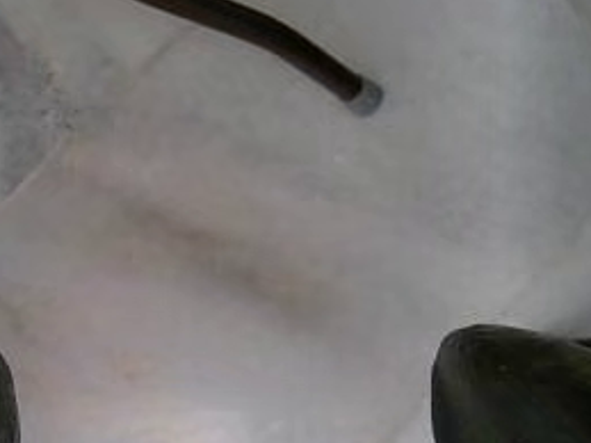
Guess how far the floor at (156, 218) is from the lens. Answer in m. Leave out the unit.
0.690

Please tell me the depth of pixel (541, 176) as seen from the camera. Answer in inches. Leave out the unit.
29.9

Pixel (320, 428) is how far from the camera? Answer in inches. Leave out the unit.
26.6

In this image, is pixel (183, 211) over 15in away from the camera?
Yep.

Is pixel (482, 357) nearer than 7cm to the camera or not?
Nope.

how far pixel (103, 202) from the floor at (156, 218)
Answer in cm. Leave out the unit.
4.2

